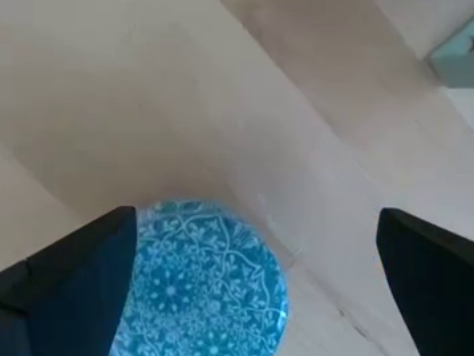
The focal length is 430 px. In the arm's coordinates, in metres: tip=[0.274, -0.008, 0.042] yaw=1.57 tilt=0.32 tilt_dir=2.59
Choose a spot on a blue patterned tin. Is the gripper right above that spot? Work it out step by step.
Blue patterned tin: at (203, 295)
Going straight down, the gripper lands at: (225, 189)
Error right in the picture: about -0.015 m
Error up in the picture: about -0.020 m
Picture right, in the arm's axes = (cos(yaw), sin(yaw)) = (cos(1.57), sin(1.57)) = (0.001, 1.000)
Picture up, in the arm's axes = (-sin(yaw), cos(yaw)) = (-1.000, 0.001)
Move = error right * picture right + error up * picture up = -0.015 * (0.001, 1.000) + (-0.020) * (-1.000, 0.001) = (0.020, -0.015) m
New position = tip + move = (0.274, -0.008) + (0.020, -0.015) = (0.294, -0.023) m
Length of the move = sqrt(0.020^2 + (-0.015)^2) = 0.025 m
Lined up (within 0.02 m)? 0.025 >= 0.02, so no
